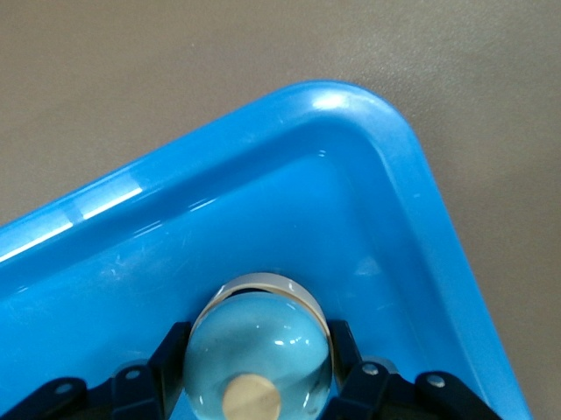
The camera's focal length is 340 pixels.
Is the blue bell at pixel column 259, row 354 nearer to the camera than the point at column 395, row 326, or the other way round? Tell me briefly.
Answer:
Closer: the blue bell at pixel column 259, row 354
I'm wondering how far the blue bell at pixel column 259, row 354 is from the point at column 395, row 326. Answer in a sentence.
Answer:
That's roughly 0.070 m.
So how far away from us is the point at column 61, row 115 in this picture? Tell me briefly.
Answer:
Close to 0.150 m.
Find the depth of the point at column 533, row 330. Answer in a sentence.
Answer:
It's roughly 0.153 m from the lens.
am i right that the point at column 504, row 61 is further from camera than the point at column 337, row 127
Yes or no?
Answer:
yes
